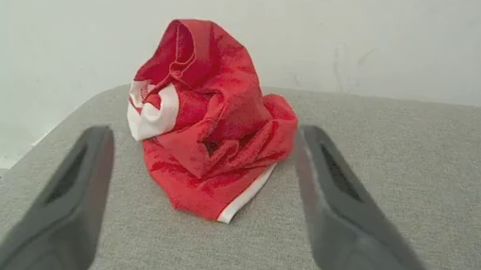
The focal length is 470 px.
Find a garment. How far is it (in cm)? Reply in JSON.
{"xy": [209, 123], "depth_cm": 32.4}
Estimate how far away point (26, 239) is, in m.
0.075
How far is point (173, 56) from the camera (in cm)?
36.2
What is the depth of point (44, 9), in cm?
75.3
